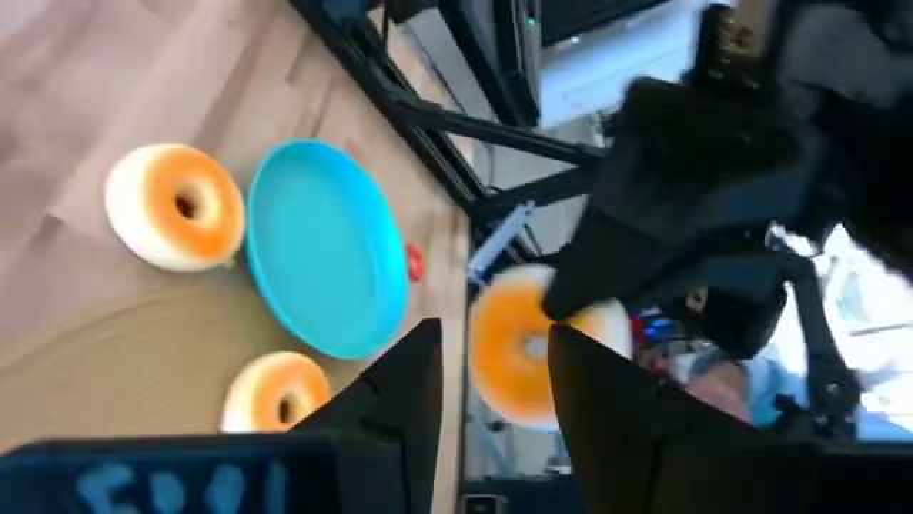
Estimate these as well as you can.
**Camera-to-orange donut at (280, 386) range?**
roughly 315 mm

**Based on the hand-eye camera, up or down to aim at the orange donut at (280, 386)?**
down

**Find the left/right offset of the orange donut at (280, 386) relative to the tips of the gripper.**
left by 134 mm

